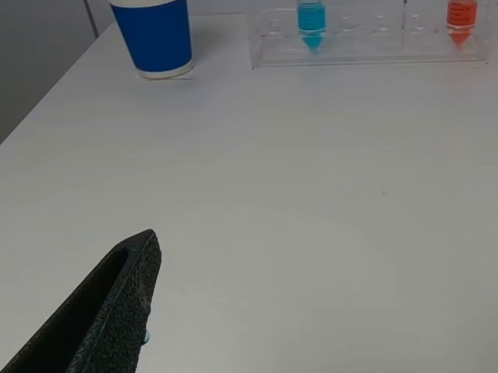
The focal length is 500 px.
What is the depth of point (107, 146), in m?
0.41
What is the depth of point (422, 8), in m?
0.49
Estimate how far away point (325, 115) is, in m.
0.43
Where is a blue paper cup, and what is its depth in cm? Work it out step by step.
Location: (162, 11)
Edge pixels: (122, 32), (189, 26)
Size in pixels = sqrt((189 - 122)**2 + (32 - 26)**2) = 67 px
Physical size ~ 6.3 cm
Depth = focal length * physical size / size in pixels = 500 * 6.3 / 67 = 47.0 cm
